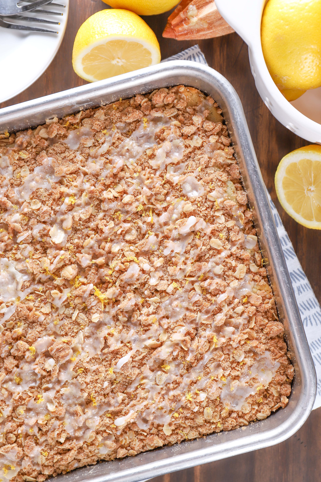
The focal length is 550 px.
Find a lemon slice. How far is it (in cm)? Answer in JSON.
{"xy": [113, 45], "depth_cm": 41.0}
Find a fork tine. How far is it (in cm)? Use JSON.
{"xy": [32, 19], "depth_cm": 43.0}
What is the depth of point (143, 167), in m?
0.422
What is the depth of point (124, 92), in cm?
41.7
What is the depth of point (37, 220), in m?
0.417
